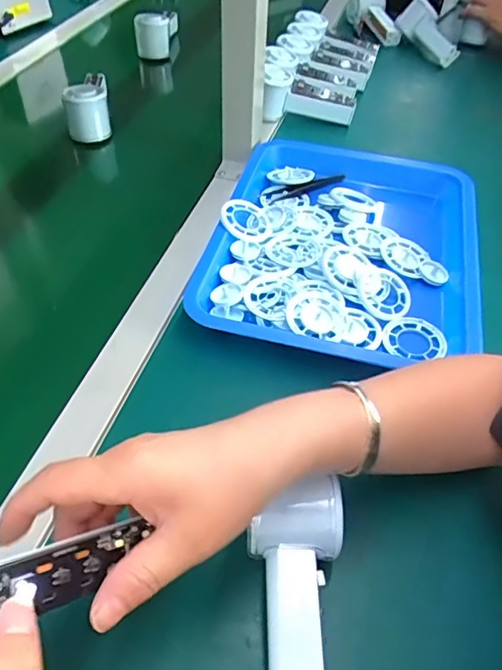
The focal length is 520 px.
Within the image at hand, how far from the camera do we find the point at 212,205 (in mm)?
606

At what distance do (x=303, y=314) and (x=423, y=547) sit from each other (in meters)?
0.214

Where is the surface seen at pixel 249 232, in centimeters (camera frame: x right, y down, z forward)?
(-0.1, -10.7, 54.6)

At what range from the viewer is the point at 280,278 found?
20.05 inches

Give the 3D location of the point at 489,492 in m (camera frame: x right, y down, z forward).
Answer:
(0.172, 0.114, 0.378)

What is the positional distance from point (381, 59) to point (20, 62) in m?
0.629

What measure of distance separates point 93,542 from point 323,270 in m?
0.352

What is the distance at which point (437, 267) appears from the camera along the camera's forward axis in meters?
0.542

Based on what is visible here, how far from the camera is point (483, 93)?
0.900 m

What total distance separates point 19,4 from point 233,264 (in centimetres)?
71.5

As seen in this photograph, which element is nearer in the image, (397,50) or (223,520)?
(223,520)

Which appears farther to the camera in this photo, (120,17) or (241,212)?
(120,17)

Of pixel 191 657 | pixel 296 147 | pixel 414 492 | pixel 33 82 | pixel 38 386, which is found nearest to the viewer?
pixel 191 657

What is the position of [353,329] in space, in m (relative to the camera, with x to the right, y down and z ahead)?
(0.095, -0.005, 0.484)

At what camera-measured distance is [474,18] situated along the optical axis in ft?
3.098

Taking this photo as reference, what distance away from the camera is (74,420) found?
460 millimetres

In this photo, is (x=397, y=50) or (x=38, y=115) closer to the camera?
(x=397, y=50)

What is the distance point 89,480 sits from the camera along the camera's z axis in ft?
0.793

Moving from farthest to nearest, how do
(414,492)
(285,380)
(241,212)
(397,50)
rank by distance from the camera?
1. (397,50)
2. (241,212)
3. (285,380)
4. (414,492)

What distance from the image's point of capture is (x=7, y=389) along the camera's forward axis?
1.081 m

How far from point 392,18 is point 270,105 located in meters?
0.407

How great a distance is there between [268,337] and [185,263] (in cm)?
16.1

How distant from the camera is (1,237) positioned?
3.061 ft
